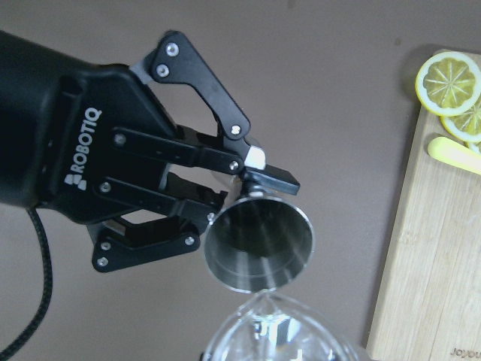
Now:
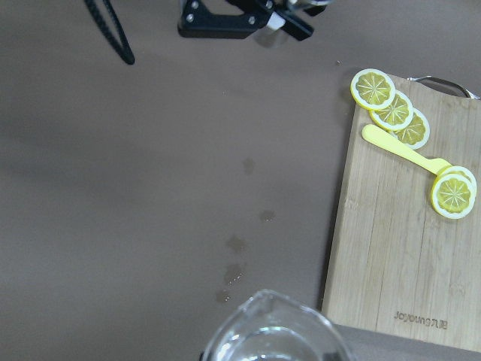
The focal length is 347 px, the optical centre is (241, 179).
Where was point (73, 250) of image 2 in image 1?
[105, 298]
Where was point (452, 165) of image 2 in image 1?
out of view
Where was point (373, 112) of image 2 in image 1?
[447, 118]
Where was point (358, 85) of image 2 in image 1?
[426, 80]
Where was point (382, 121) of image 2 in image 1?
[458, 130]
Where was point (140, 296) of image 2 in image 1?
[178, 337]
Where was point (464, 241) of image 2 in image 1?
out of view
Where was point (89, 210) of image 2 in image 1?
hidden
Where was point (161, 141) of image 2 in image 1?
hidden
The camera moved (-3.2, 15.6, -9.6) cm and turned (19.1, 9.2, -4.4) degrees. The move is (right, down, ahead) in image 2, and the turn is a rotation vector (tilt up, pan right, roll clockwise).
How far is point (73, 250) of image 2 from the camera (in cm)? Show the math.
Match in image 1: (105, 298)
Lens distortion: small
Without the rotation = (105, 298) rotated by (-19.1, -9.2, 4.4) degrees = (-19, 453)
Parallax in y = 453 - 250 = 203 px
Pixels from centre = 453 - 179 = 274 px
Depth = (focal length × move down - pixels from centre × move ahead) / parallax = (347 × 15.6 - 274 × (-9.6)) / 203 = (5413.2 - (-2630.4)) / 203 = 8043.6 / 203 = 39.6 cm
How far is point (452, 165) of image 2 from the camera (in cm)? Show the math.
Match in image 1: out of view, so can't triangulate
Estimated depth ≈ 45.6 cm
